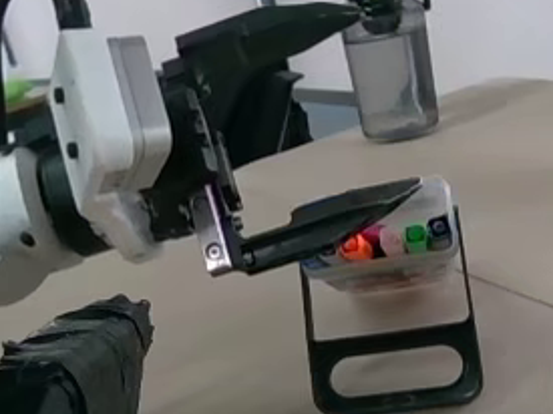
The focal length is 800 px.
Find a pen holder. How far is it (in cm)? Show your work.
Pixel: (405, 288)
Opposite edges: (377, 225), (401, 410)
Apparent span = sqrt((401 - 377)^2 + (410 - 225)^2) = 187 px
True span ≈ 8.1 cm
Distance from the camera = focal length * true span / apparent span = 800 * 8.1 / 187 = 34.7 cm
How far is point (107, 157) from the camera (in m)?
0.251
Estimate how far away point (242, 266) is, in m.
0.305
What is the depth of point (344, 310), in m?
0.369
